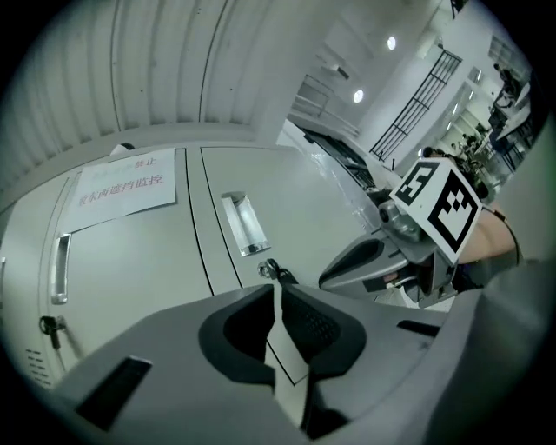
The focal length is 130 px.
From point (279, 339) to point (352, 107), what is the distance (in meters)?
6.792

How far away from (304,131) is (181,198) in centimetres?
430.9

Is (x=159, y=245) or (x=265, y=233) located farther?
(x=265, y=233)

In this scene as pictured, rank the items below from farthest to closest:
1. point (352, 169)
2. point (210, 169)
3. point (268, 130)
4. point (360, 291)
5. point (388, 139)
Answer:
point (388, 139) → point (352, 169) → point (268, 130) → point (210, 169) → point (360, 291)

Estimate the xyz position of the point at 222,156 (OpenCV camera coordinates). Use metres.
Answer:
(-0.116, -0.137, 0.252)

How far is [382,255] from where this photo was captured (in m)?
0.114

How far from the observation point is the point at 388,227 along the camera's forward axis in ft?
0.430

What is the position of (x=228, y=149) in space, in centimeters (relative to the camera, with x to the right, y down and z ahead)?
(-11.1, -16.2, 27.2)

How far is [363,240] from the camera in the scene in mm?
165

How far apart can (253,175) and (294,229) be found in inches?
5.31

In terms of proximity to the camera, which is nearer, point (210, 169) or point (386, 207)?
point (386, 207)

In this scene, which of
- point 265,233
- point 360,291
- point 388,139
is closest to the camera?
point 360,291

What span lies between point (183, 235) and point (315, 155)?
2.294 ft

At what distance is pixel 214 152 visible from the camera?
0.249 meters

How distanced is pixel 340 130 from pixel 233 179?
643.2 cm

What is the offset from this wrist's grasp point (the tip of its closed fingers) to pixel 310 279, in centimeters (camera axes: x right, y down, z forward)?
(4.0, 3.1, 6.7)

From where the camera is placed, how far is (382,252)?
118 millimetres

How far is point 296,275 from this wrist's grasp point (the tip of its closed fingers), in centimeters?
6.9

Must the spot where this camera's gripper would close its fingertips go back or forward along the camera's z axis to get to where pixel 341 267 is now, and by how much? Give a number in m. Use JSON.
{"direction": "forward", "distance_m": 0.047}

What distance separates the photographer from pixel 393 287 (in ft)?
0.329

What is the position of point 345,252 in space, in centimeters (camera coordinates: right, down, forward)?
(9.9, 4.7, 17.6)

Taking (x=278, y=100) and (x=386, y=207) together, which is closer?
(x=386, y=207)

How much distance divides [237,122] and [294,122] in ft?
10.331

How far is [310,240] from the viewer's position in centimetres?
21.5

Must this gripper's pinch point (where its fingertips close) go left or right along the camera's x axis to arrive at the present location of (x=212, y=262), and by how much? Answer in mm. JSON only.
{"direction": "left", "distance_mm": 84}

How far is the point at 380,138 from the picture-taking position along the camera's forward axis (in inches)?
169.38

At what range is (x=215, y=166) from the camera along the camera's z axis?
22.7 cm
